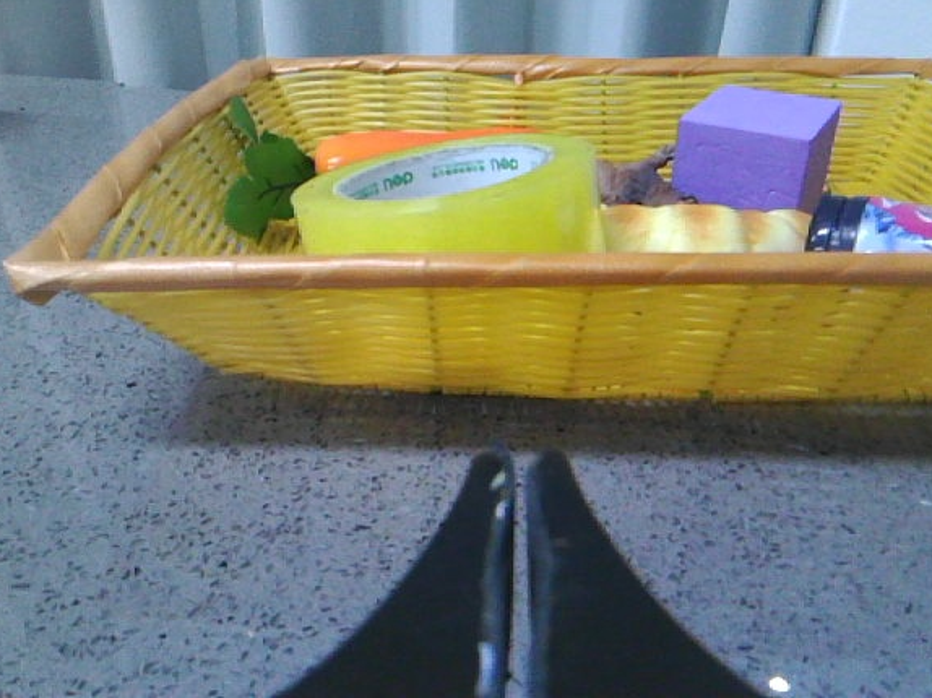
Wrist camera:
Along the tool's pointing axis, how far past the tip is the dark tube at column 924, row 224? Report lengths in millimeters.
179 millimeters.
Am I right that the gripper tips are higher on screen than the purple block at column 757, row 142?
No.
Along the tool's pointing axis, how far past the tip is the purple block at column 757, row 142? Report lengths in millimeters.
260 millimeters.
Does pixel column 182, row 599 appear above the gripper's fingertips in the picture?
No.
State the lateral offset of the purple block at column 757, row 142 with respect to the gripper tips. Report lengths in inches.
Right: 4.4 inches.
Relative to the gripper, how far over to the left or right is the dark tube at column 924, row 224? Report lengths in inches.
Right: 5.9 inches.
